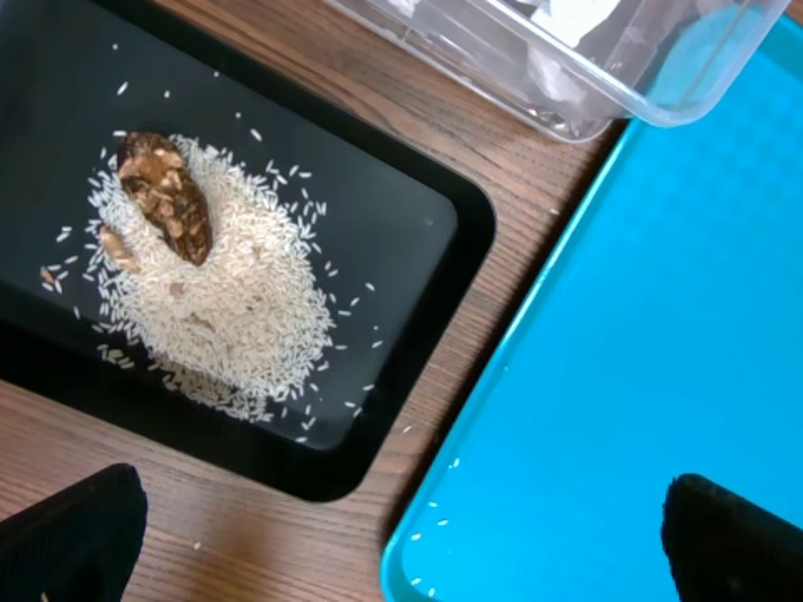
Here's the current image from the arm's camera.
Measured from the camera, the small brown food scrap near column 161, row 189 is 25.7 cm away.
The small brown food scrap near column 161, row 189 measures 2.7 cm across.
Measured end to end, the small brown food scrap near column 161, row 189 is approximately 6.7 cm.
